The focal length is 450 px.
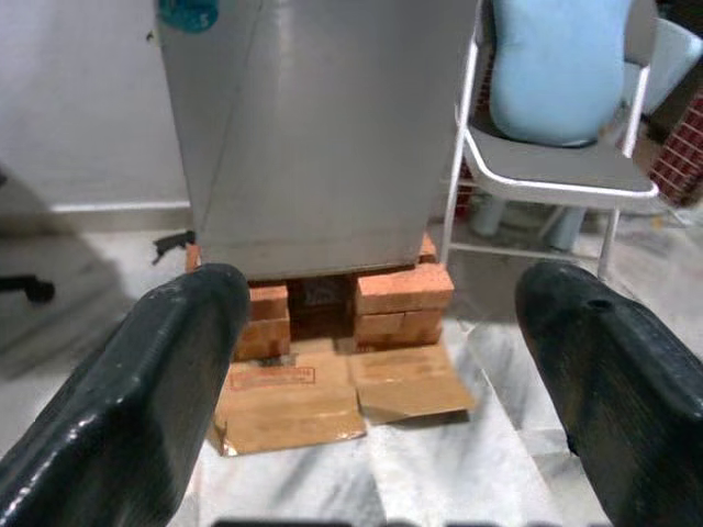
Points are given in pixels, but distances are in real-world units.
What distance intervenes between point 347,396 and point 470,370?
296 millimetres

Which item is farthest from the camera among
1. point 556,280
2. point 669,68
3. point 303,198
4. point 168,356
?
point 669,68

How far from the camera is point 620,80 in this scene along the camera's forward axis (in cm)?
98.0

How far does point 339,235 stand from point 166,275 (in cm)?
56.4

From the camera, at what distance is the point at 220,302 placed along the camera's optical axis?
0.086 meters

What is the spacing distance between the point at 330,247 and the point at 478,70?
561 millimetres

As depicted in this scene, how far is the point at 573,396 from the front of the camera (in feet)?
0.264

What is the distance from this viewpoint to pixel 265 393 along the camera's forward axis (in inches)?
37.05

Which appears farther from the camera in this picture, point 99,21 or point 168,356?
point 99,21

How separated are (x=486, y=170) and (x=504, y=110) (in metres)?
0.187

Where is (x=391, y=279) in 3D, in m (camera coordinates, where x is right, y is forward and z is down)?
(0.083, 0.959, 0.035)

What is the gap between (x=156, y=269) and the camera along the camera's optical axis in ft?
3.924

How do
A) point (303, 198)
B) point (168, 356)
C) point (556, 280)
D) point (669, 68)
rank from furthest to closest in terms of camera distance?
point (669, 68)
point (303, 198)
point (556, 280)
point (168, 356)

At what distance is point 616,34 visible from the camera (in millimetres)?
951

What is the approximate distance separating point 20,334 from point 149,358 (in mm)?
1190

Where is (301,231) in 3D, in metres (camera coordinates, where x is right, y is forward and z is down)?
(-0.097, 0.854, -0.061)

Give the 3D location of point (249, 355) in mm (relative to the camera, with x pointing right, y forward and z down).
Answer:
(-226, 987, 203)

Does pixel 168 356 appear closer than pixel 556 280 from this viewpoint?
Yes

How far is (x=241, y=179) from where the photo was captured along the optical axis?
758 mm

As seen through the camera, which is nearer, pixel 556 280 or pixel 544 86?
pixel 556 280

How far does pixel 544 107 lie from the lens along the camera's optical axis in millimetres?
984

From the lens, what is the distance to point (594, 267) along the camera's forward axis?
1350 millimetres

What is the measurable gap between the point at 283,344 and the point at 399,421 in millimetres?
296
